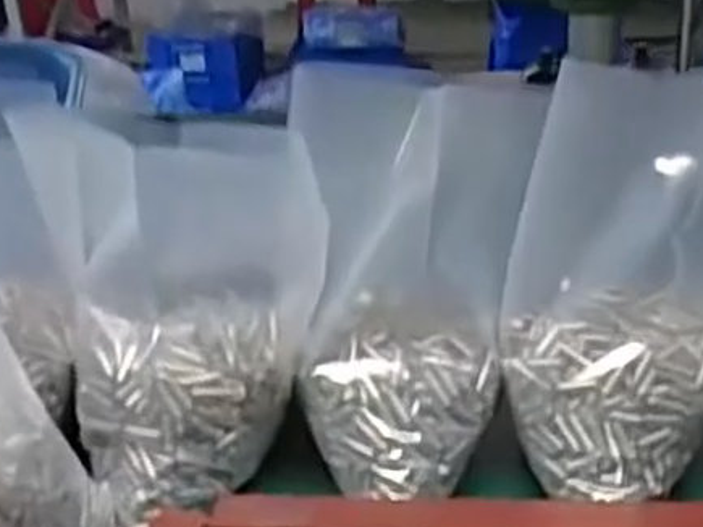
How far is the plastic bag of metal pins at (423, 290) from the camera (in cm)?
57.0
